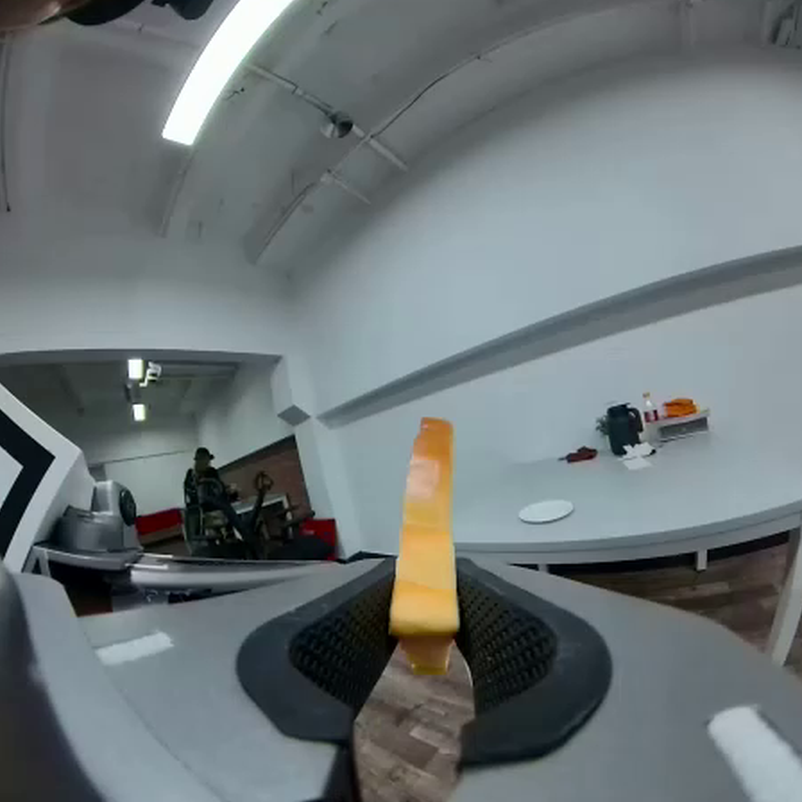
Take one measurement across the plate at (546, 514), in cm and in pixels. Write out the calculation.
Real size: about 15.3 cm
Opposite edges: (517, 515), (573, 509)
Apparent size = sqrt((573 - 517)^2 + (515 - 509)^2) = 56 px
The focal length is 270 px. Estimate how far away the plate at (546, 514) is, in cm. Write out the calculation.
Depth = focal length * real size / apparent size = 270 * 15.3 / 56 = 73.8 cm
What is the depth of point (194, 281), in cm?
167.6
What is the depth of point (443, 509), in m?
0.11
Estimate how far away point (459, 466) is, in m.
1.73
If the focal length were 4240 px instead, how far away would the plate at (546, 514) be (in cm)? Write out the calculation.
Depth = focal length * real size / apparent size = 4240 * 15.3 / 56 = 1158.4 cm
